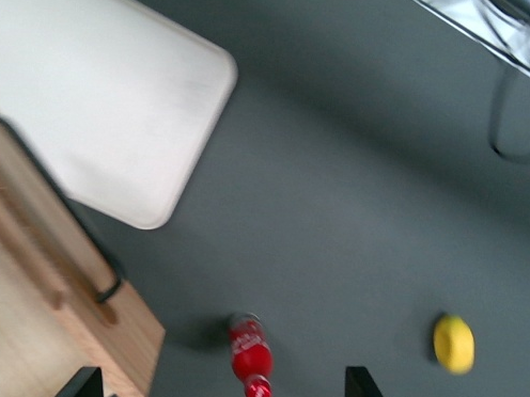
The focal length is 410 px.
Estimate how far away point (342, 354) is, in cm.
65.2
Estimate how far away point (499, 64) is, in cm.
59.1
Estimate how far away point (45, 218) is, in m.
0.32
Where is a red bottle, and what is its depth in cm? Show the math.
Position in the image: (251, 353)
Edges: (231, 361), (272, 358)
Apparent size = √((272 - 231)² + (361 - 358)²) = 41 px
Actual size ≈ 5.0 cm
Depth = focal length × actual size / apparent size = 410 × 5.0 / 41 = 50.0 cm
